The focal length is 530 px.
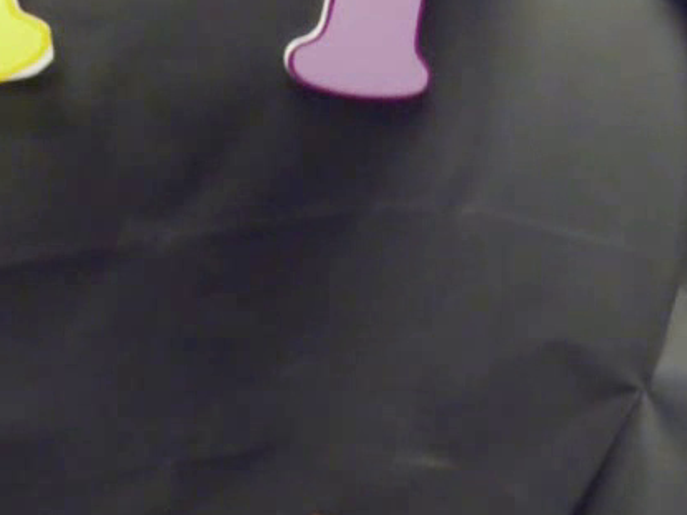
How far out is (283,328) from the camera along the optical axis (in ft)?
1.74

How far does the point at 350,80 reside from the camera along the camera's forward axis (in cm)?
44.7

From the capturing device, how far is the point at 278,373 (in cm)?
55.2

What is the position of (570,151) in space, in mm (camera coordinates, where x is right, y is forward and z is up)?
(246, 516, 132)

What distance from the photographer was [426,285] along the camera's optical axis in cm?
55.6

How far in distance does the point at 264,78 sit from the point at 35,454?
516mm

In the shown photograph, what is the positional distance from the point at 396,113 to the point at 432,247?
0.16 m

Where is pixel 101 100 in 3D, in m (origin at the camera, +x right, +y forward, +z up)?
(-0.175, 0.366, 0.146)

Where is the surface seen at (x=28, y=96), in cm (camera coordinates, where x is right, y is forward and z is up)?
(-22.4, 33.8, 15.1)

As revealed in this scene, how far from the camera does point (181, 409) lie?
0.53 meters

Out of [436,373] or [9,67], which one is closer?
[9,67]

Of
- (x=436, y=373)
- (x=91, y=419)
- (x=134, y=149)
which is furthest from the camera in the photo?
(x=436, y=373)

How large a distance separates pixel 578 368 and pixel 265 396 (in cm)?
37.4

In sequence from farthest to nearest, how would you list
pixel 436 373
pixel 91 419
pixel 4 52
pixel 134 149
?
pixel 436 373 → pixel 91 419 → pixel 134 149 → pixel 4 52

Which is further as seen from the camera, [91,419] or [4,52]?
[91,419]

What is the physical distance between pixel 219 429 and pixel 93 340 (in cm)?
19.5

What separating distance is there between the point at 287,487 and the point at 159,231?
419mm

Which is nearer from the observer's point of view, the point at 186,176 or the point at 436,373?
the point at 186,176

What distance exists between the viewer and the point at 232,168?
1.447 feet

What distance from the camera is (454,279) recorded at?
559 millimetres

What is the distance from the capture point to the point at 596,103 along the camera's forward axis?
0.49m

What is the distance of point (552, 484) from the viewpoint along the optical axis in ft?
1.95

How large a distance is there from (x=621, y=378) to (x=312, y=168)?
454 mm
